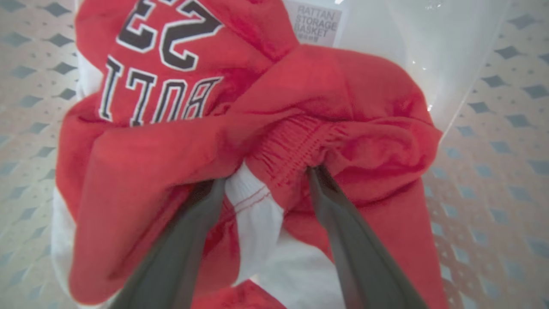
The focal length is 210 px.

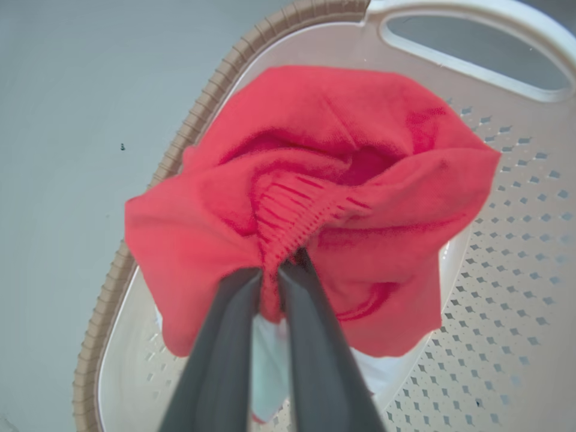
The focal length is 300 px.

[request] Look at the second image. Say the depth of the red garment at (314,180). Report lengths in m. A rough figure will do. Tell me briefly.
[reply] The depth is 0.09 metres.
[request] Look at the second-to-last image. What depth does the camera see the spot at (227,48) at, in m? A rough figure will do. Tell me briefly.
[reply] The depth is 0.08 metres.
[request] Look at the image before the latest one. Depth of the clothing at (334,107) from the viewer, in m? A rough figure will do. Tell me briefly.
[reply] About 0.09 metres.
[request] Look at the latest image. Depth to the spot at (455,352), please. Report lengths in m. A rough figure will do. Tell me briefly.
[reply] The camera is 0.21 metres from the spot at (455,352).
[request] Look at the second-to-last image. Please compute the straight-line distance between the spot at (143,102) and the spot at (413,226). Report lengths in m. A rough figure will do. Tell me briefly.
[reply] Close to 0.13 metres.
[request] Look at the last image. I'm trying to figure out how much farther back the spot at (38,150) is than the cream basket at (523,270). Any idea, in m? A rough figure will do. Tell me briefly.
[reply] The gap is 0.15 metres.
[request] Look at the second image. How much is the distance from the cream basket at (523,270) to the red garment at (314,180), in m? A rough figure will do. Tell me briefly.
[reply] About 0.18 metres.
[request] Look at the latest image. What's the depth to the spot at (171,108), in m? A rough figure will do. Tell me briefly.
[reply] I'd say 0.32 metres.
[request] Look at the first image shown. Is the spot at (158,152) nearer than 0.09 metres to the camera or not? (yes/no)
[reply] Yes
